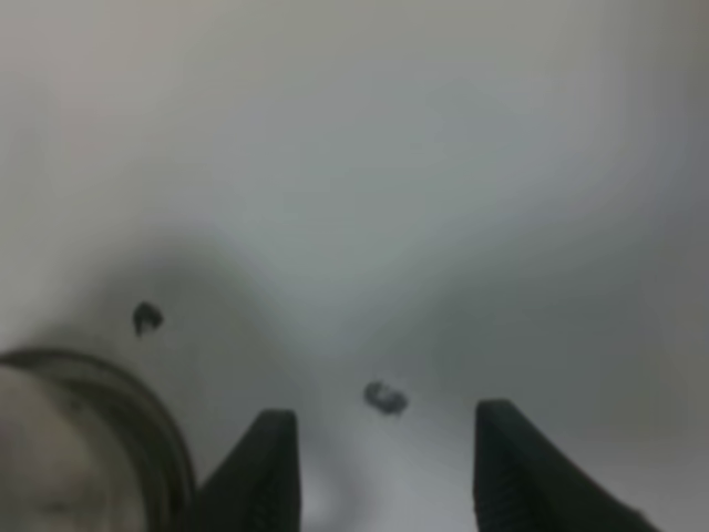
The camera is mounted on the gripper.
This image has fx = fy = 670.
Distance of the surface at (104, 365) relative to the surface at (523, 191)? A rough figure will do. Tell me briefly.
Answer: approx 0.13 m
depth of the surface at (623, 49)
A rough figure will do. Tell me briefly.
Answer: 0.22 m or so.
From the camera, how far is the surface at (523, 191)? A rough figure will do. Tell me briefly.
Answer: 0.21 m from the camera.
